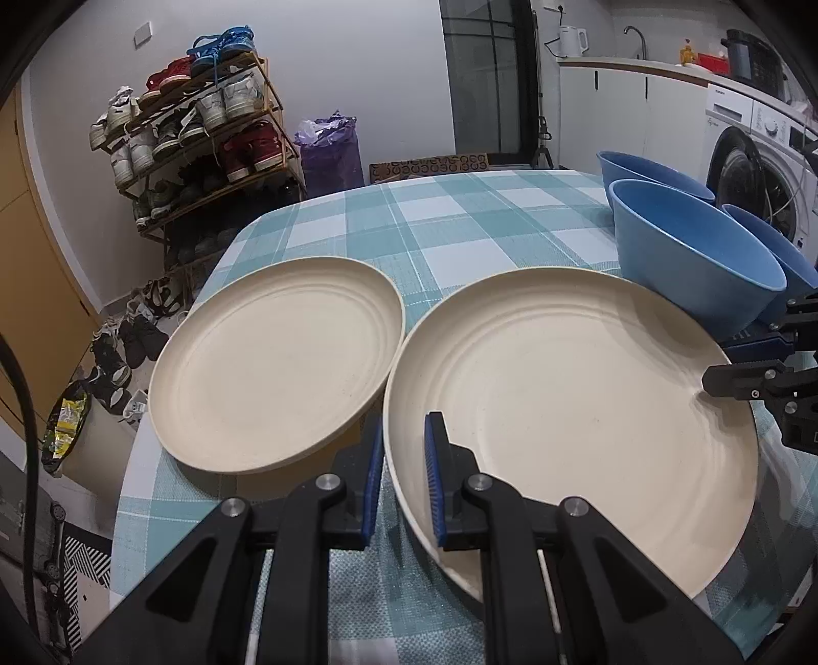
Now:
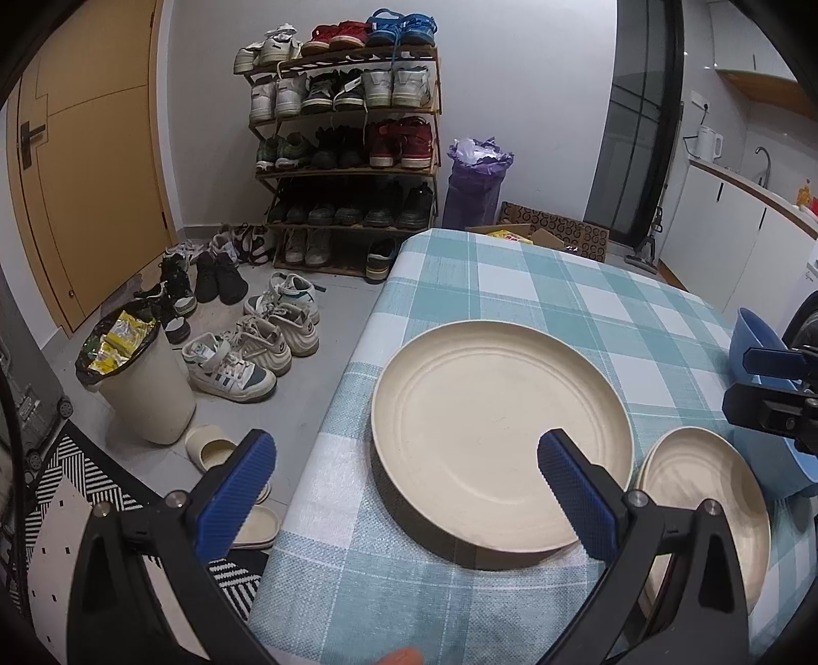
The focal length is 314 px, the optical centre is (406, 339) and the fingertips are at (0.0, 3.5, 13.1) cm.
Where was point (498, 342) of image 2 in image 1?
[278, 285]
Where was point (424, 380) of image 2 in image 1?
[202, 346]
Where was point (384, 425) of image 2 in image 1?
[158, 399]
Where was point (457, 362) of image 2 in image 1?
[237, 318]
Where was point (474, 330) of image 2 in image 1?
[252, 283]
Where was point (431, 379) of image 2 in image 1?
[210, 342]
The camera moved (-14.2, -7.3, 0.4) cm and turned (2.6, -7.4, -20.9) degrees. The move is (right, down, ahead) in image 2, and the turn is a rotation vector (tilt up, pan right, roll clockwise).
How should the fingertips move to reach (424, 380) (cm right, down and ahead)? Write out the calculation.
Same point in image 1: (202, 346)
Lens distortion: too large to triangulate
Depth by eye: about 24.0 cm
Right of the camera = (x - centre x) * depth / focal length = (424 - 406) * 24.0 / 314 = 1.4 cm
Down from the camera = (y - centre y) * depth / focal length = (380 - 339) * 24.0 / 314 = 3.1 cm
Offset = (right, down, depth) - fingertips = (1.4, 3.1, 24.0) - (0.0, 3.5, 13.1) = (1.4, -0.4, 10.9) cm
Would the fingertips close on that exact spot? no
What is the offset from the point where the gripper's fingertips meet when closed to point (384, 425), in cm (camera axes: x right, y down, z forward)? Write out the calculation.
Same point in image 1: (158, 399)
Lens distortion: too large to triangulate
Depth by eye: about 19.8 cm
Right of the camera: about -1.4 cm
Down from the camera: about 5.6 cm
Offset = (right, down, depth) - fingertips = (-1.4, 5.6, 19.8) - (0.0, 3.5, 13.1) = (-1.4, 2.1, 6.7) cm
Would the fingertips close on that exact spot? no
